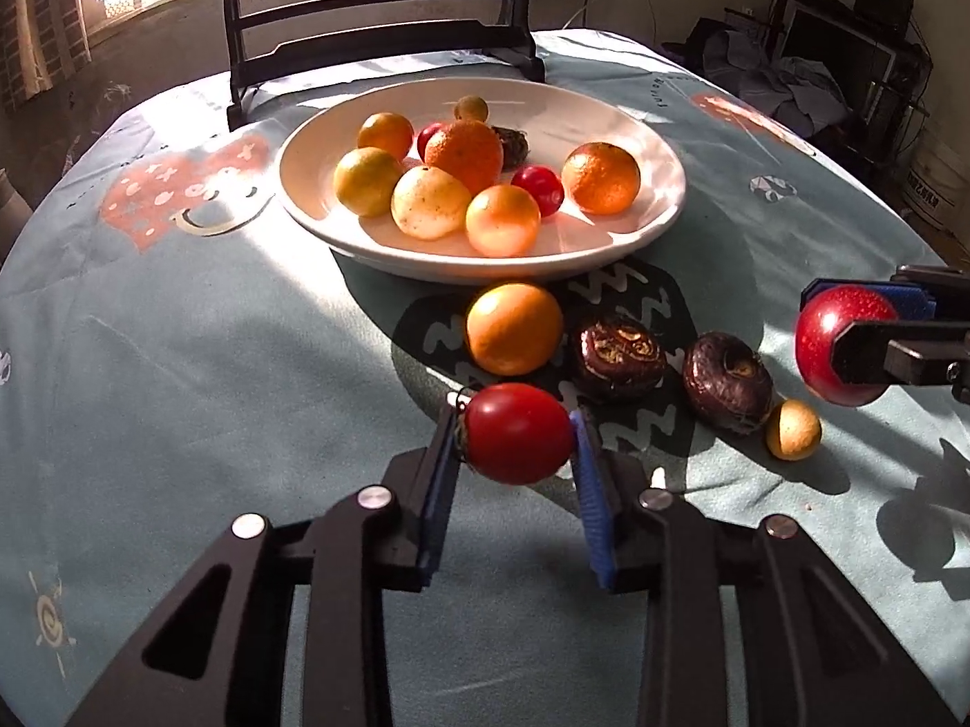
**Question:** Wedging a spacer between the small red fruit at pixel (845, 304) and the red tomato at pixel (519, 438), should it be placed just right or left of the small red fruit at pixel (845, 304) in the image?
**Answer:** left

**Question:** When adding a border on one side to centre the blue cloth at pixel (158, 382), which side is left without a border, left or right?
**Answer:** right

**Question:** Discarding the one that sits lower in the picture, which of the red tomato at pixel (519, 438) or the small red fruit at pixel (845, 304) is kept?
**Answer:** the small red fruit

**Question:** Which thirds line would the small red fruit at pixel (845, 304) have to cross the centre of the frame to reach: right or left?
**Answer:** left

